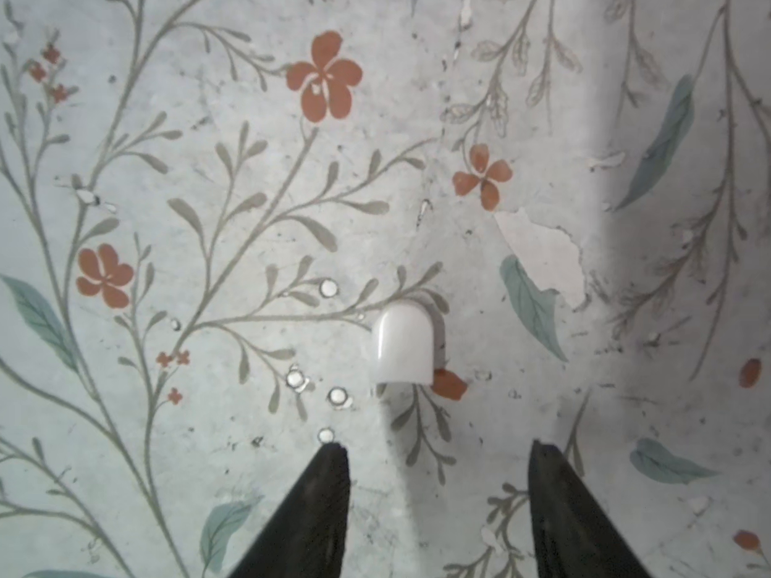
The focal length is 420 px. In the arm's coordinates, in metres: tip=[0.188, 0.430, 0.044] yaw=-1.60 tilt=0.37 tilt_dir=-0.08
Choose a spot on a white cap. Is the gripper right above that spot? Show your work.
White cap: at (406, 346)
Where the gripper would land: (439, 418)
Gap right in the image ≈ -0.009 m
Gap up in the image ≈ 0.022 m
Image right, in the arm's axes = (cos(yaw), sin(yaw)) = (cos(-1.60), sin(-1.60)) = (-0.029, -1.000)
Image up, in the arm's axes = (-sin(yaw), cos(yaw)) = (1.000, -0.029)
Move = gap right * image right + gap up * image up = -0.009 * (-0.029, -1.000) + 0.022 * (1.000, -0.029) = (0.022, 0.008) m
New position = tip + move = (0.188, 0.430) + (0.022, 0.008) = (0.210, 0.438) m
Distance to move = sqrt(0.022^2 + 0.008^2) = 0.023 m
Lined up (within 0.02 m)? 0.023 >= 0.02, so no
